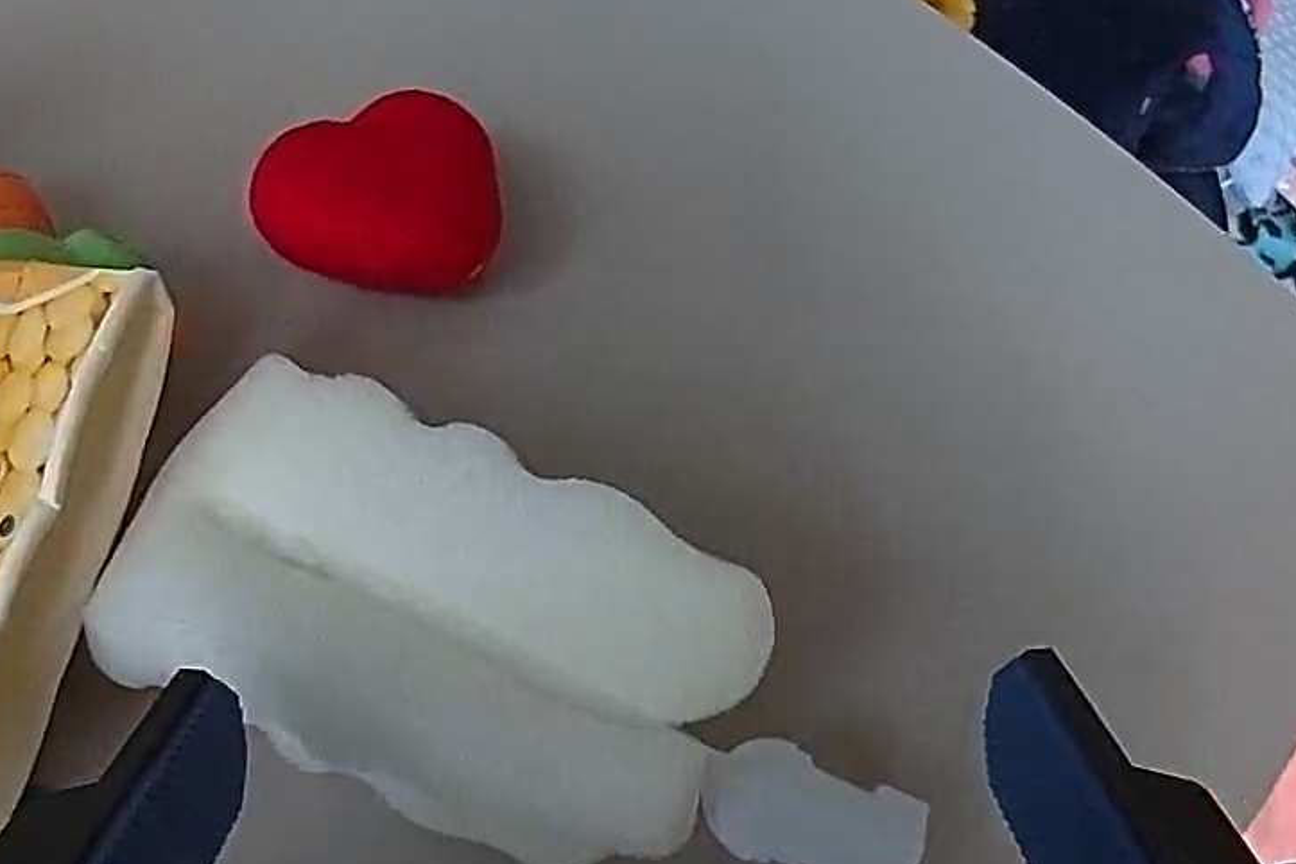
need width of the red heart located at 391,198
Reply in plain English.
Side to side, the width of the red heart located at 391,198 is about 4.6cm.

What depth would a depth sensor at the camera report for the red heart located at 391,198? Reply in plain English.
The red heart located at 391,198 sits 19.3cm from the camera.

